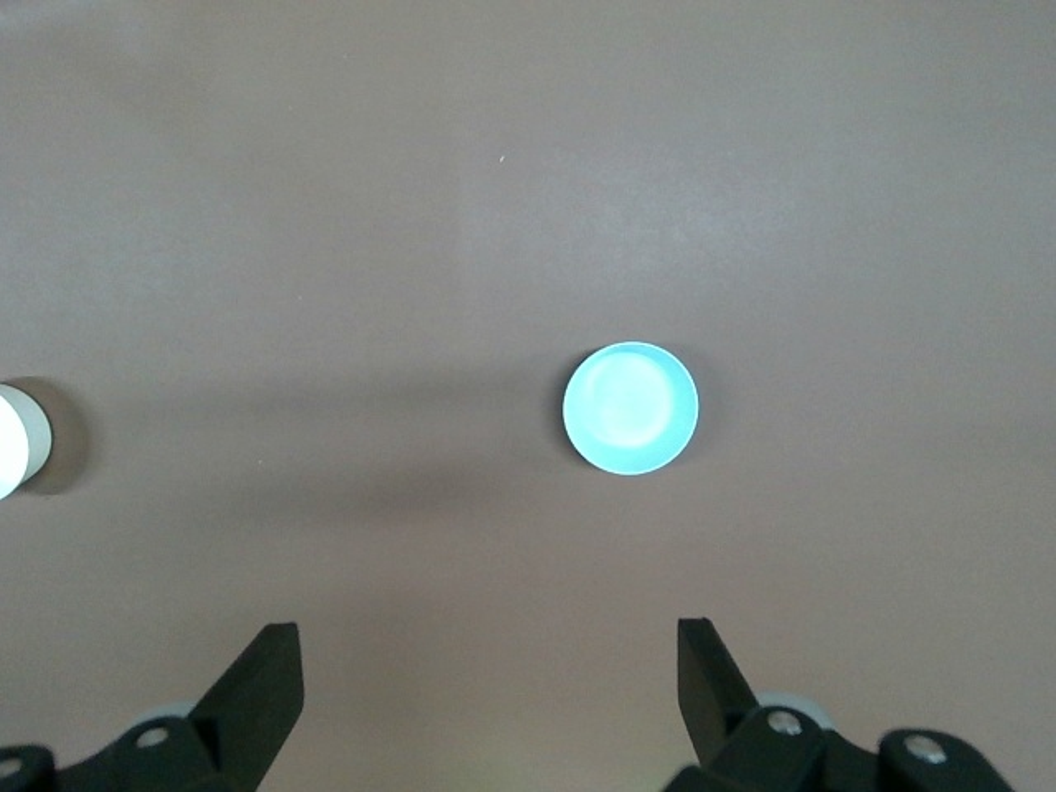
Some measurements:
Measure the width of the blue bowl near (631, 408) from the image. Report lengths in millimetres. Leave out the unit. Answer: 125
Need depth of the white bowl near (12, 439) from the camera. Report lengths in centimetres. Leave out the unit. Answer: 57
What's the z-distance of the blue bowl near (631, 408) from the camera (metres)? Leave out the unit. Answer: 0.61
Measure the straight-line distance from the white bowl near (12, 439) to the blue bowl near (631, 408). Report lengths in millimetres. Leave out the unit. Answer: 562
